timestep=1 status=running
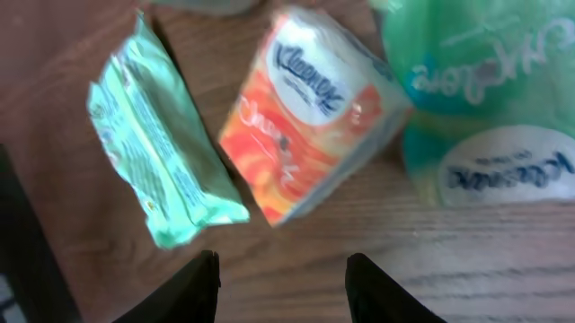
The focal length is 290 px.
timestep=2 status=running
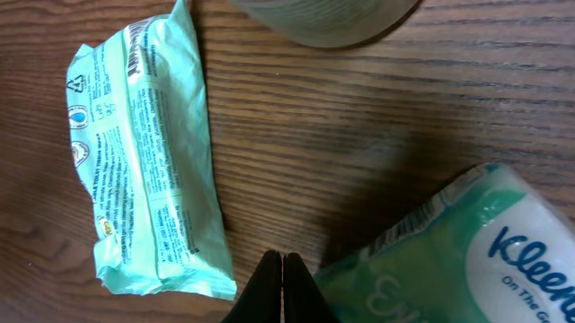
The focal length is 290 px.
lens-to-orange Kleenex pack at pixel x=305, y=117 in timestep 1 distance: 10 cm.
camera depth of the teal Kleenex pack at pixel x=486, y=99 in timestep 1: 8 cm.
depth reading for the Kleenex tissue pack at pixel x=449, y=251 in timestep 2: 8 cm.
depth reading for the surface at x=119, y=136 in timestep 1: 18 cm.
